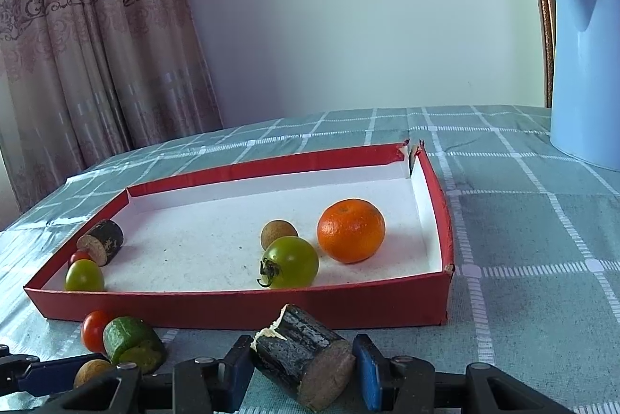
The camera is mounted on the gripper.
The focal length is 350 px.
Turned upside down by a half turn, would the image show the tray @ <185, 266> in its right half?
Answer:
yes
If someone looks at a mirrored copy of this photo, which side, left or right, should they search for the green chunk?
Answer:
right
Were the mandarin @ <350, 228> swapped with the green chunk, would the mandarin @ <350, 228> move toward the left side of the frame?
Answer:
yes
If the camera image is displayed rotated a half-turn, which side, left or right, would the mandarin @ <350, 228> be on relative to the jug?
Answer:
right
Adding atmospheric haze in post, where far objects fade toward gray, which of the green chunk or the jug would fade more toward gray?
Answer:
the jug
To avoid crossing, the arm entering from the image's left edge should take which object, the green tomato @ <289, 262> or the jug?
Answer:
the green tomato
